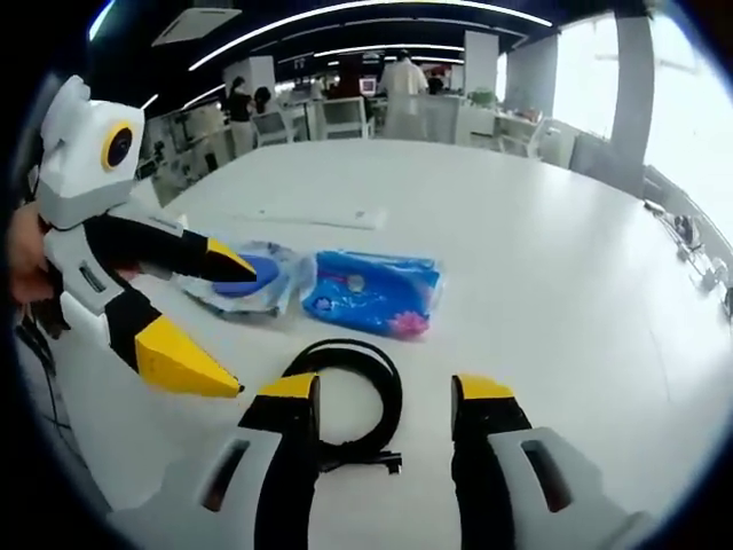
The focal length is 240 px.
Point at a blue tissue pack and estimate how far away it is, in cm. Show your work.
Pixel: (370, 292)
Edges: (305, 288), (435, 300)
Size in pixels = √((435 - 305)² + (300 - 288)²) = 131 px
Actual size ≈ 13.6 cm
Distance = focal length × actual size / size in pixels = 240 × 13.6 / 131 = 24.9 cm
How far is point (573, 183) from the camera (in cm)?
56.2
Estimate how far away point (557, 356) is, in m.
0.19
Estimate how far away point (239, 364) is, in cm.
19.6
